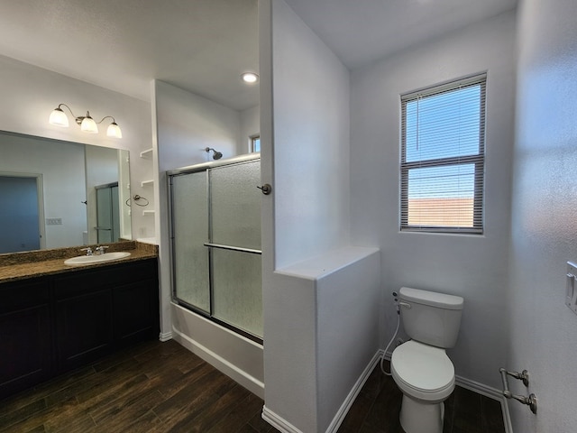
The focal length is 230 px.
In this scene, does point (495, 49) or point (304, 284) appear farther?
point (495, 49)

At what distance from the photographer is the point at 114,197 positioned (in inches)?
106

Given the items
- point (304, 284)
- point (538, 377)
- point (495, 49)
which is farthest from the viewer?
point (495, 49)

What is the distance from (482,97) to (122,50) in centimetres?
289

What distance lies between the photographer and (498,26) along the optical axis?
1608 mm

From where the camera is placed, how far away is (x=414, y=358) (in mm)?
1557

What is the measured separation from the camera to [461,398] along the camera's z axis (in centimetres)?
171

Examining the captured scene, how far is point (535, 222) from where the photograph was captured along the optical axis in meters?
0.98

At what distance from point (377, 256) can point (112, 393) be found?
7.73 feet

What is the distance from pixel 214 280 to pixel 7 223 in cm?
184

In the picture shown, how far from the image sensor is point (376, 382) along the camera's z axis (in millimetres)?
1893

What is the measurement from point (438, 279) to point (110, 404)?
262 cm

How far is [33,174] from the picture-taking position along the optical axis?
2186 millimetres

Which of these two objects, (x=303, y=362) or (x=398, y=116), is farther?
(x=398, y=116)

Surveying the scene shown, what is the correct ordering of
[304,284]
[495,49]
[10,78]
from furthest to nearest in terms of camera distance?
[10,78] > [495,49] > [304,284]

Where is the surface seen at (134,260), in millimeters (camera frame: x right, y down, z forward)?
(-1545, 440, 2354)

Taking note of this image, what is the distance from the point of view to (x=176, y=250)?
8.46 feet

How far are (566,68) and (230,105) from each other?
3034 mm

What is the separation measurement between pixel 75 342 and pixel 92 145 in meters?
1.93

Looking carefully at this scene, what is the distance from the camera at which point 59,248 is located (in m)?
2.31

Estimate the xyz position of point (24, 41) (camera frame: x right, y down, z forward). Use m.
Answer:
(-2.09, -1.38, 1.85)

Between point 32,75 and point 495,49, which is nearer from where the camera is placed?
point 495,49

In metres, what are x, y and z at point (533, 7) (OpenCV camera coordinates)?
(1.14, -0.97, 1.09)
